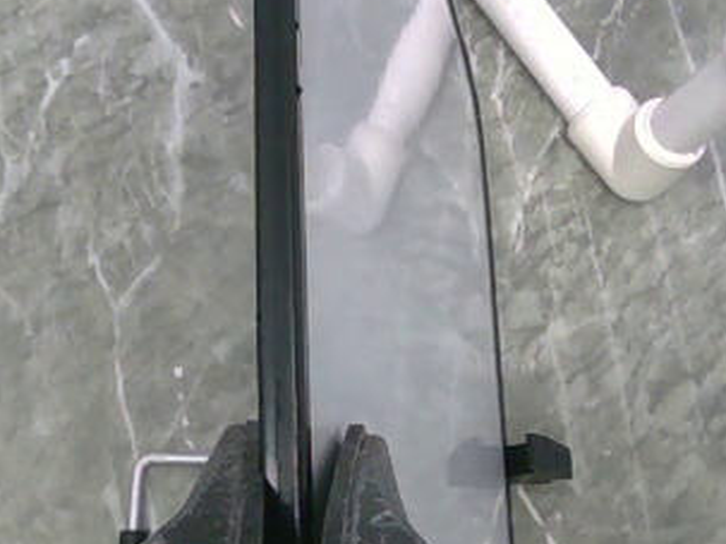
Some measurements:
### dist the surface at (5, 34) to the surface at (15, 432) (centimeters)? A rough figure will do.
The distance of the surface at (5, 34) from the surface at (15, 432) is about 17 centimeters.

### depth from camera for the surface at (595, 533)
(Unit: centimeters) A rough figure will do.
Measured from the camera, the surface at (595, 533) is 43 centimeters away.

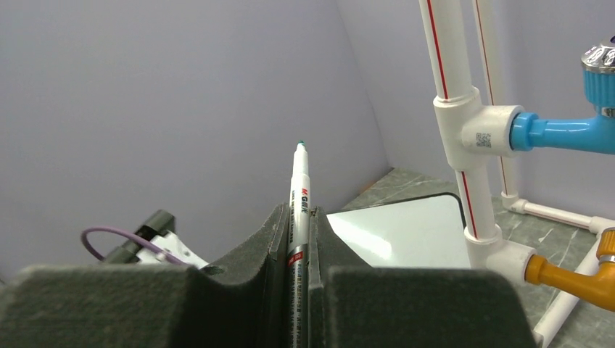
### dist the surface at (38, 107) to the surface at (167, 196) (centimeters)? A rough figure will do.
The distance of the surface at (38, 107) from the surface at (167, 196) is about 31 centimeters.

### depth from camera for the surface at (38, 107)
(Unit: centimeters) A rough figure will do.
Measured from the camera, the surface at (38, 107) is 61 centimeters away.

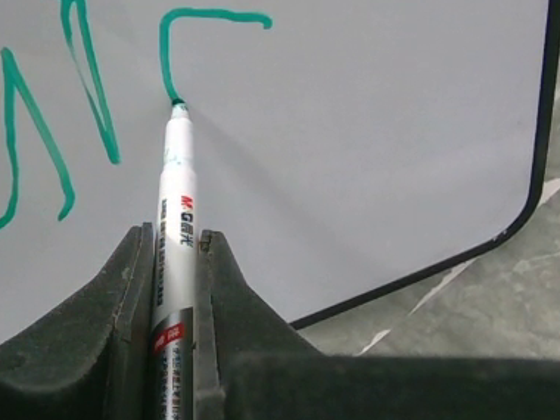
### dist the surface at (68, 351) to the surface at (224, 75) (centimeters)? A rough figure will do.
The distance of the surface at (68, 351) from the surface at (224, 75) is about 12 centimeters.

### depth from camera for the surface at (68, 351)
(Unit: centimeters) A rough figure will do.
Measured from the camera, the surface at (68, 351) is 8 centimeters away.

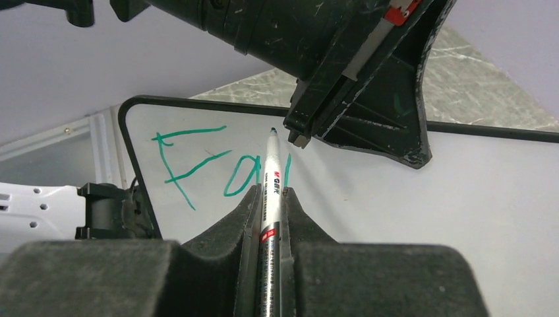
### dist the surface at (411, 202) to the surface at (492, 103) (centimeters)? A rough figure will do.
The distance of the surface at (411, 202) from the surface at (492, 103) is about 47 centimeters.

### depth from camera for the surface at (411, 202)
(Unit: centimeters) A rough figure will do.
Measured from the camera, the surface at (411, 202) is 22 centimeters away.

